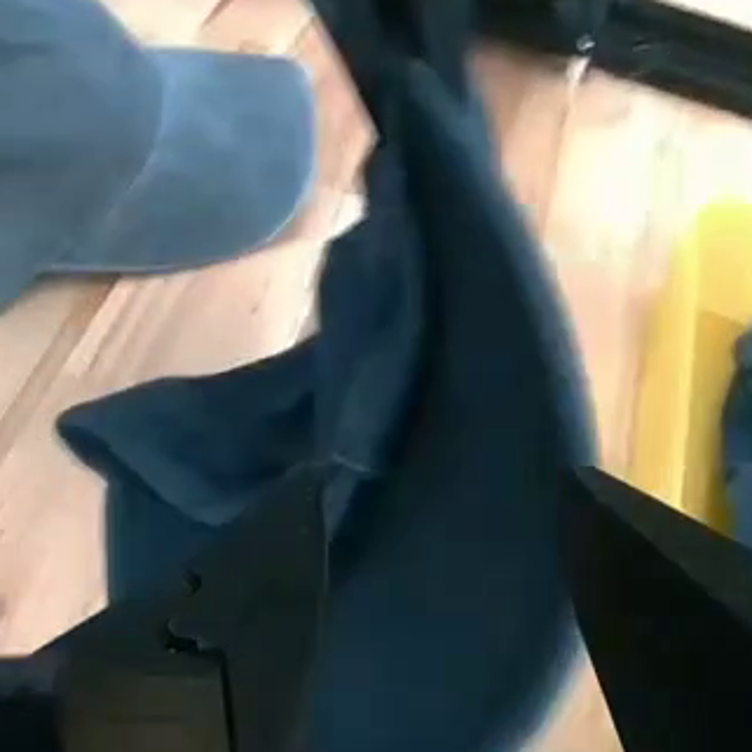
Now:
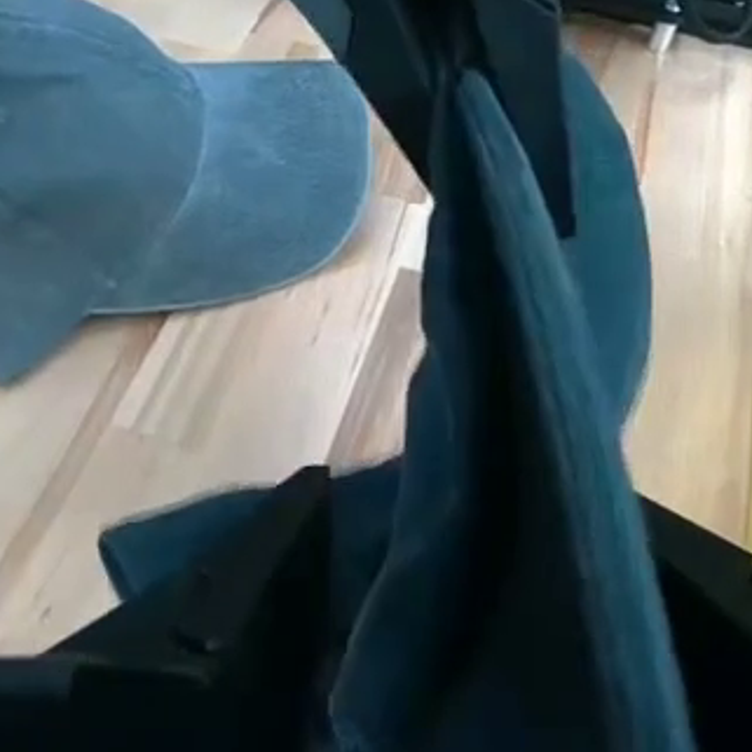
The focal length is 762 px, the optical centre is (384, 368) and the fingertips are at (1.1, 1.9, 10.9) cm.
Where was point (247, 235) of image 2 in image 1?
[197, 208]
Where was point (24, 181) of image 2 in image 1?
out of view
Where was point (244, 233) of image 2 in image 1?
[195, 205]
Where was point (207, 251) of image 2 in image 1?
[160, 220]
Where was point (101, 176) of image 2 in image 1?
[67, 141]
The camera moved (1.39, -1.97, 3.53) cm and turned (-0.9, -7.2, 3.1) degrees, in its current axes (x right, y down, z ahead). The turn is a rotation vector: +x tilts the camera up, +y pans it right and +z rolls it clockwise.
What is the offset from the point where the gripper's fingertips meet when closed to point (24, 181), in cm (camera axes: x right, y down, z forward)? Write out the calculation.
Match in image 1: out of view, so can't triangulate
Depth ≈ 29.6 cm
Right of the camera = (x − centre x) × depth ÷ focal length = (24 − 384) × 29.6 ÷ 762 = -14.0 cm
Down from the camera = (y − centre y) × depth ÷ focal length = (181 − 368) × 29.6 ÷ 762 = -7.3 cm
Offset = (right, down, depth) − fingertips = (-14.0, -7.3, 29.6) − (1.1, 1.9, 10.9) = (-15.1, -9.2, 18.7) cm
Between the fingers? no
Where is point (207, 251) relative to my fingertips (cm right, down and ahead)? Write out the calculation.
Match in image 1: (160, 220)
Lens distortion: small
Without the rotation = (160, 220) rotated by (0.9, 7.2, -3.1) degrees = (253, 221)
Disparity in x = 253 − 207 = 46 px
Pixels from centre = 253 − 384 = -131 px
Depth = (focal length × move right − pixels from centre × move ahead) ÷ disparity = (762 × 1.39 − (-131) × 3.53) ÷ 46 = (1059.18 − (-462.43)) ÷ 46 = 1521.61 ÷ 46 = 33.1 cm
Right of the camera = (x − centre x) × depth ÷ focal length = (207 − 384) × 33.1 ÷ 762 = -7.7 cm
Down from the camera = (y − centre y) × depth ÷ focal length = (251 − 368) × 33.1 ÷ 762 = -5.1 cm
Offset = (right, down, depth) − fingertips = (-7.7, -5.1, 33.1) − (1.1, 1.9, 10.9) = (-8.8, -7.0, 22.2) cm
Between the fingers? no
